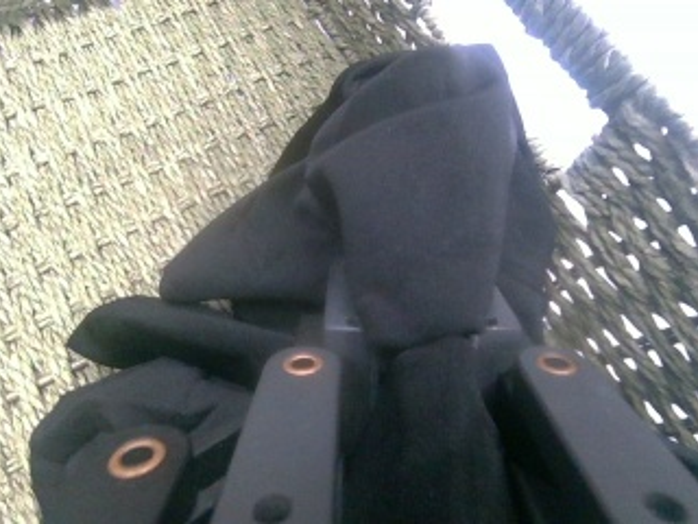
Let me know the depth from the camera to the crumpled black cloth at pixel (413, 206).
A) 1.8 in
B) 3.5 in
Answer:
B
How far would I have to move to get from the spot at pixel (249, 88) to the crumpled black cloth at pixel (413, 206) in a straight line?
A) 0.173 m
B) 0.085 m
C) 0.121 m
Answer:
A
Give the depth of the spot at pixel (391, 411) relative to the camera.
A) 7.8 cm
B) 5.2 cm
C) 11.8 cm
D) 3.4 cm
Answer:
A
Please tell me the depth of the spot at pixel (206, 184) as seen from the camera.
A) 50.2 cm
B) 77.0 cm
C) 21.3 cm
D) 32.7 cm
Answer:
C
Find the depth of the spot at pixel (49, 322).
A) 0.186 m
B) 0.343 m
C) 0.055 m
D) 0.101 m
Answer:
A
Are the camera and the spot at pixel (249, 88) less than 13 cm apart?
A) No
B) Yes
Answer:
A
